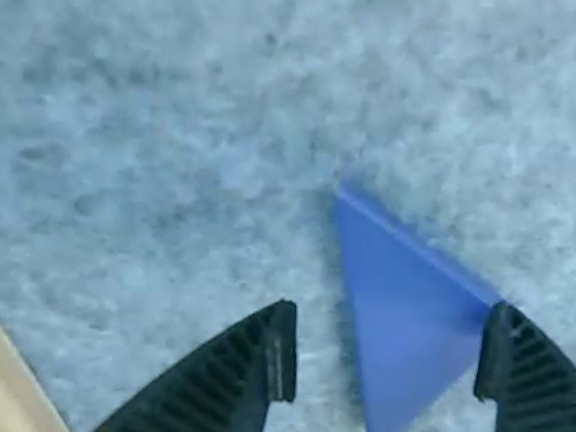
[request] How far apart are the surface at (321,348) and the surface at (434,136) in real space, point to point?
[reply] Just about 5.5 centimetres.
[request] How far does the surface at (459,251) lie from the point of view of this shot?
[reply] That's 12.9 centimetres.
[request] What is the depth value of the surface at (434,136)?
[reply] 12.0 centimetres.
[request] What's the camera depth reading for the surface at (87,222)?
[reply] Somewhere near 13.5 centimetres.
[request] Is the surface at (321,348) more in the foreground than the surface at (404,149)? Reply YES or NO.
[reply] NO.
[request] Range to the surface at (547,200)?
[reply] It's roughly 12.2 centimetres from the lens.
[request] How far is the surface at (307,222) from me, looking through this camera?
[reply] 13.0 centimetres.
